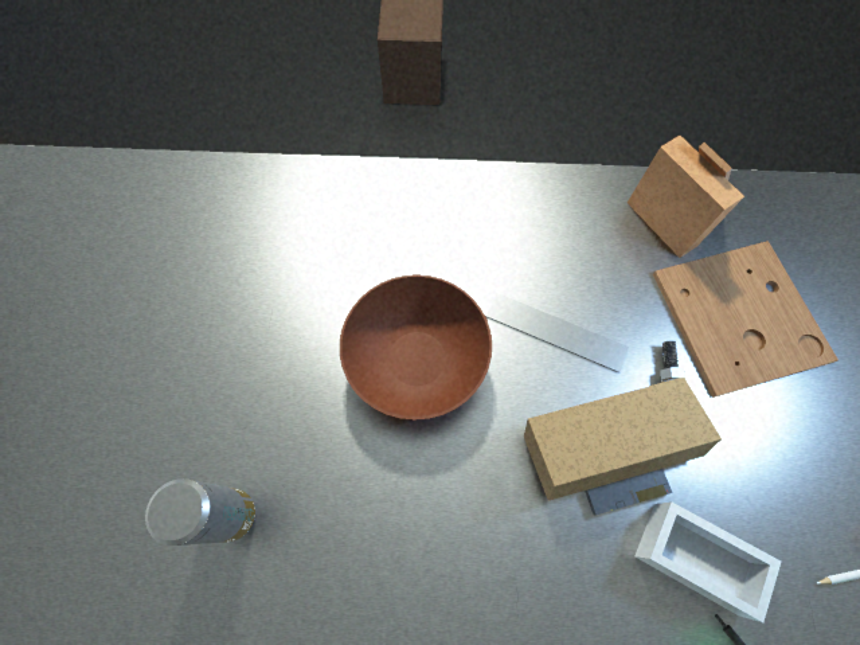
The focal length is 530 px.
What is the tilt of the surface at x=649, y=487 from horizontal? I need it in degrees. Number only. 0
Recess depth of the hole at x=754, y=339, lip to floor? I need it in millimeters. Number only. 8
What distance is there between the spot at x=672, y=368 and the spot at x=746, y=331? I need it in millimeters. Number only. 121
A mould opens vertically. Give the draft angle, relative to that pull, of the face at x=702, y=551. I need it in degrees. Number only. 90
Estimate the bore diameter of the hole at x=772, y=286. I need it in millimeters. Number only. 16
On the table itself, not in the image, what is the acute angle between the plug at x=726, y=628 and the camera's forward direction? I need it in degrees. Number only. 37
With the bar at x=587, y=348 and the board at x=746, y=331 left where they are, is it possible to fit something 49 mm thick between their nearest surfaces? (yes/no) yes
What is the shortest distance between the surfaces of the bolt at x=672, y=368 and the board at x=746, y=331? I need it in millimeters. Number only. 19
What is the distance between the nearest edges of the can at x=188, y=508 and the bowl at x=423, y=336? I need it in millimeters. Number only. 153
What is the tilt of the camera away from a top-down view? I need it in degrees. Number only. 21
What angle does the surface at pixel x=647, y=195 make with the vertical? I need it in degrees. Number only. 0
